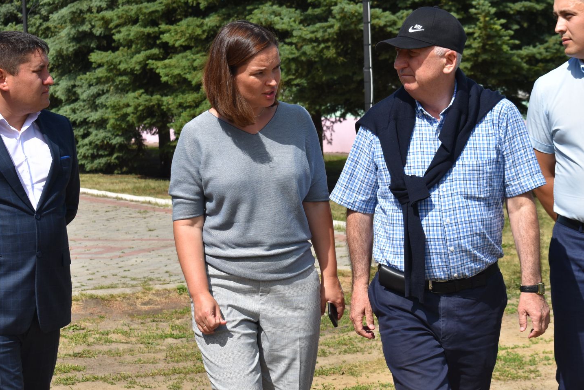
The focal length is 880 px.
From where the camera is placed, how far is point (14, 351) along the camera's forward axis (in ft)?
12.2

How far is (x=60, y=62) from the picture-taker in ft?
93.2

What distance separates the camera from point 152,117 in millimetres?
24426

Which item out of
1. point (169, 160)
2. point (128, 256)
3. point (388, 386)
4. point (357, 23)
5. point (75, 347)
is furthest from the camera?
point (169, 160)

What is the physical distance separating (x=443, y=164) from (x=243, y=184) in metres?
0.80

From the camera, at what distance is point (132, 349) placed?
7.18 m

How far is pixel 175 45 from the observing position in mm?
22177

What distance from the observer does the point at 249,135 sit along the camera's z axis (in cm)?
359

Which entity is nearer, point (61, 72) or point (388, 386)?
point (388, 386)

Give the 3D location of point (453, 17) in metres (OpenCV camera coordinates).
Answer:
(0.68, -0.75, 3.71)

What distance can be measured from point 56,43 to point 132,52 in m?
4.41

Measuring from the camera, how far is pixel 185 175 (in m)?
3.53

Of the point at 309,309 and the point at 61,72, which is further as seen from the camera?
the point at 61,72

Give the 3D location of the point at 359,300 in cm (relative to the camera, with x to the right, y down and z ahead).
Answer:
(28, 44, 367)

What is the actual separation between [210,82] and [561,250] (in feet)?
5.72

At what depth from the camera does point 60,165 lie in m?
3.94

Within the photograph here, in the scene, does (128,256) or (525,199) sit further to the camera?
(128,256)

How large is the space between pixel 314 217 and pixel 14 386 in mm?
1438

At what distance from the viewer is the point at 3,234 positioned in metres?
3.67

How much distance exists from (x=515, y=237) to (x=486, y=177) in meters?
0.29

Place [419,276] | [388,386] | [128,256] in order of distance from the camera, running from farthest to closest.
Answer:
1. [128,256]
2. [388,386]
3. [419,276]

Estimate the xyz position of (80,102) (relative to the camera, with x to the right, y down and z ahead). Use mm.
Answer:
(-6568, -2870, 27304)

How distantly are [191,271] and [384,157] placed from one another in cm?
92
